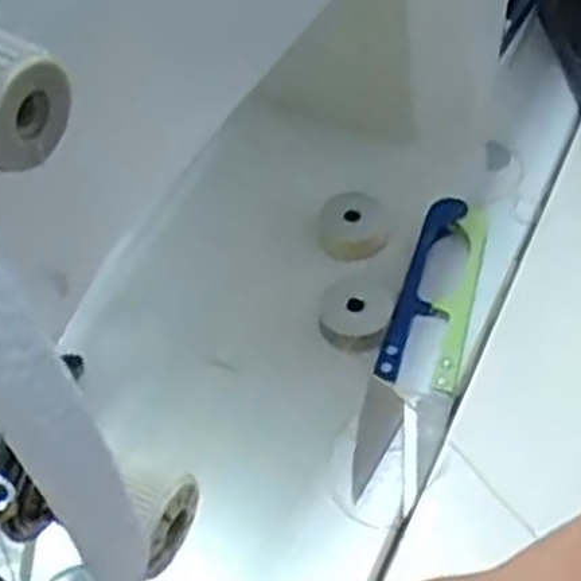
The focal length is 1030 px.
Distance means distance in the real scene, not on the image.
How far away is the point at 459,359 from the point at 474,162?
0.095 metres

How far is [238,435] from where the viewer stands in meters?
0.330

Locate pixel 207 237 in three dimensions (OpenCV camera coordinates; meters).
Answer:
(-0.029, -0.019, 0.368)

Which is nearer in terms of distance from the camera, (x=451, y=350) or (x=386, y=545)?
(x=386, y=545)

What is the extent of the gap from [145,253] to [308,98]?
0.097 m

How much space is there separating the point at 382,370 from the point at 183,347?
2.65 inches

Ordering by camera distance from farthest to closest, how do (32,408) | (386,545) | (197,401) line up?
(197,401) > (386,545) > (32,408)

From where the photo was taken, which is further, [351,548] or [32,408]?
[351,548]

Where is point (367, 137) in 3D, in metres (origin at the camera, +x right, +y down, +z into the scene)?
(0.031, -0.061, 0.404)

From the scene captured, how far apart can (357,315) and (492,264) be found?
0.060 meters

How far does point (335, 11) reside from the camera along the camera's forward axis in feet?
1.225

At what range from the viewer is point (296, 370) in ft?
1.122

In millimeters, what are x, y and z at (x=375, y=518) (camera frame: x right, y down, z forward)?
(25, 67, 307)

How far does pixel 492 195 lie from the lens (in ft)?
1.268

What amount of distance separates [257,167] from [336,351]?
85 millimetres

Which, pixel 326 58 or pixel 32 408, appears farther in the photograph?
pixel 326 58

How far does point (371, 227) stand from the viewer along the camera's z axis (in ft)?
1.210

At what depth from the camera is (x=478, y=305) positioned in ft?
1.161

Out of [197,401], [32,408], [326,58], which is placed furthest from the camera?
[326,58]

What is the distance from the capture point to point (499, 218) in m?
0.382

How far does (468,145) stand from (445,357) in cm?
10.3

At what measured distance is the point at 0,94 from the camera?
105 millimetres

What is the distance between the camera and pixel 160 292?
359 millimetres
